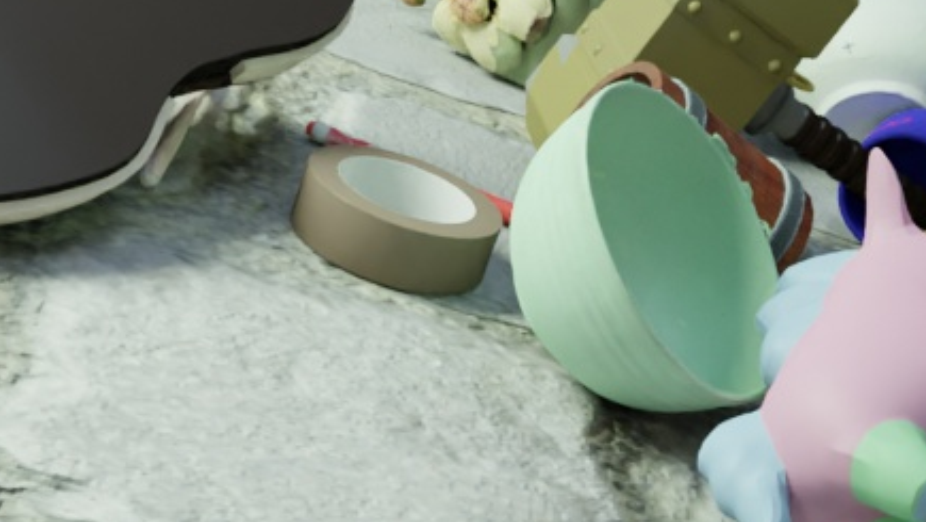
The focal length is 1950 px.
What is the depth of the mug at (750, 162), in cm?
96.8
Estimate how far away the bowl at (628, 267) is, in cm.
86.0
